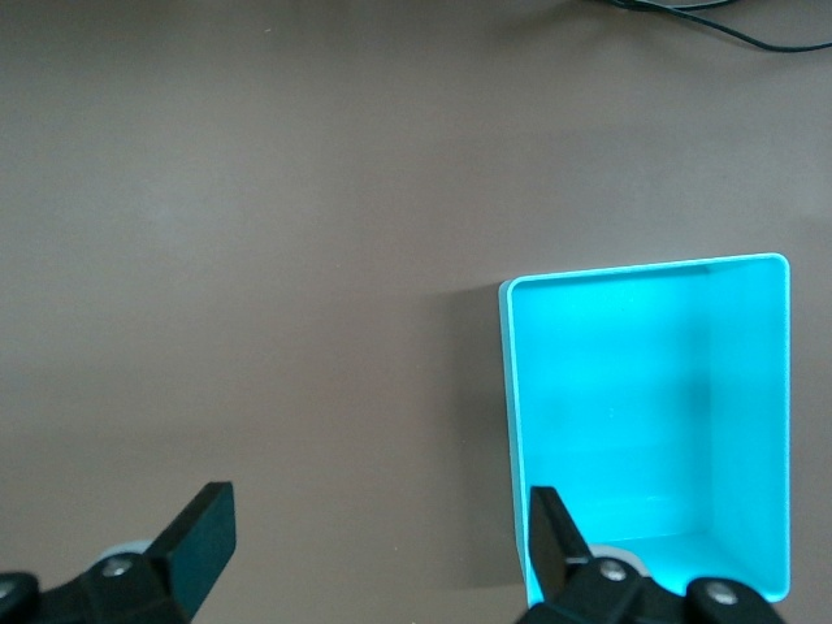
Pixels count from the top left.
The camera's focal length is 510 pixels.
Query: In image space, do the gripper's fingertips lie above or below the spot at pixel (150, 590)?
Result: above
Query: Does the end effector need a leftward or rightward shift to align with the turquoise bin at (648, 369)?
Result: right
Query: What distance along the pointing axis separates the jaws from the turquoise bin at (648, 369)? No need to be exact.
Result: about 0.37 m
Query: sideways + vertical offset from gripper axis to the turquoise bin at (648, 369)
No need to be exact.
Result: right 0.26 m / down 0.04 m
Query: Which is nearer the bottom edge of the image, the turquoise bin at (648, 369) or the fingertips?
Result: the fingertips
